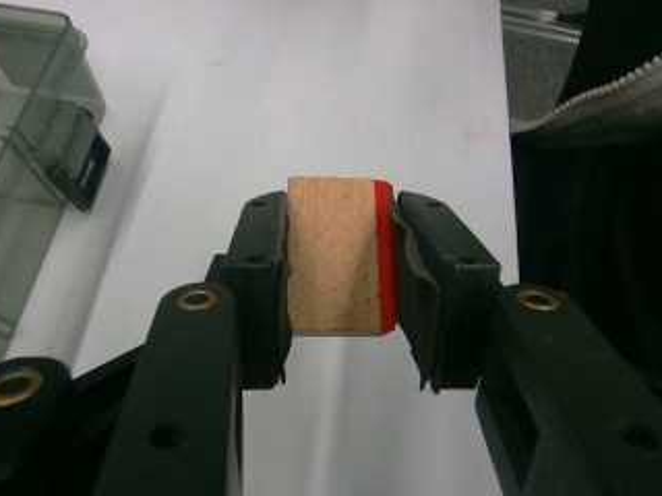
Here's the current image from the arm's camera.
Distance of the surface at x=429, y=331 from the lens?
8.0 cm

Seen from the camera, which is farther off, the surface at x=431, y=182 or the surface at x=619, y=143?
The surface at x=619, y=143

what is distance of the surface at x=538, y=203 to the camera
25.3 cm

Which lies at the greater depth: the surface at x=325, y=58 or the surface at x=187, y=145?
The surface at x=325, y=58

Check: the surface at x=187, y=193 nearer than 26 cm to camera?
Yes

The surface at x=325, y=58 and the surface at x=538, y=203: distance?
14.1 cm

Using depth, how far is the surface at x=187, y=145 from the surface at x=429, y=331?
13.6 cm

